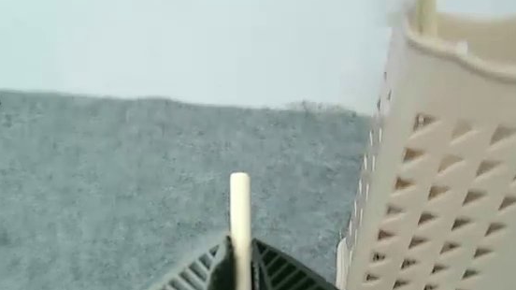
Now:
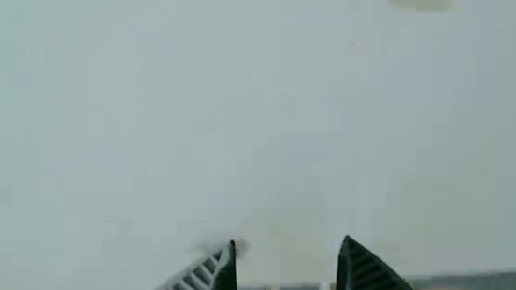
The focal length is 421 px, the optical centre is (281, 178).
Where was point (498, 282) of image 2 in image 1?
out of view
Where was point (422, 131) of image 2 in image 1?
out of view
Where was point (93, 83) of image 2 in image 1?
out of view
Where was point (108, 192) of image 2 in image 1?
out of view
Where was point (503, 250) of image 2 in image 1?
out of view
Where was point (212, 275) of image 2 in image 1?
on the gripper
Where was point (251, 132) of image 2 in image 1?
out of view
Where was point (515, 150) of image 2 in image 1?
out of view
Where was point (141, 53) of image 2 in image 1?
out of view
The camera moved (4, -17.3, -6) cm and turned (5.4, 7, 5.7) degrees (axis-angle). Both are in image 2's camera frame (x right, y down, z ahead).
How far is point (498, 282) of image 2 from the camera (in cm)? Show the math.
Same point in image 1: out of view, so can't triangulate
Depth by eye ≈ 55.1 cm
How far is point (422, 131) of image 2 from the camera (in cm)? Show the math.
Same point in image 1: out of view, so can't triangulate
Depth by eye ≈ 41.3 cm
